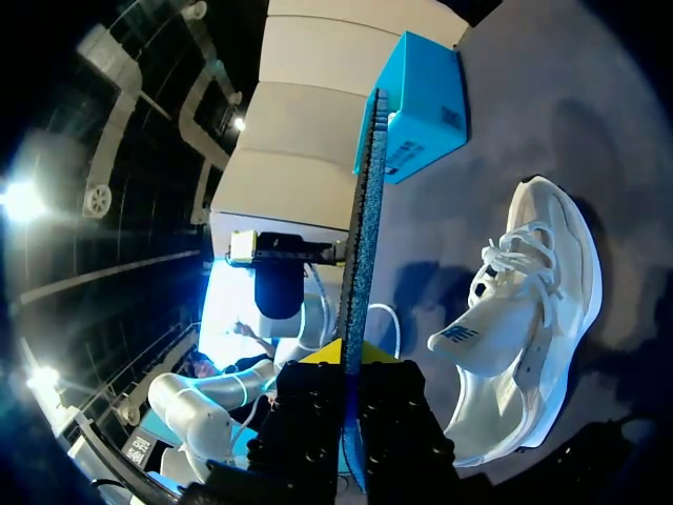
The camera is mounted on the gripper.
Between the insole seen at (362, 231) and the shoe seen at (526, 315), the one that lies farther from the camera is the shoe.
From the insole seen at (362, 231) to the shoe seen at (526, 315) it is 12.8 cm.
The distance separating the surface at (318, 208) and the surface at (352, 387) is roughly 178.2 cm.
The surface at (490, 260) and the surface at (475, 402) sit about 14.3 cm from each other.
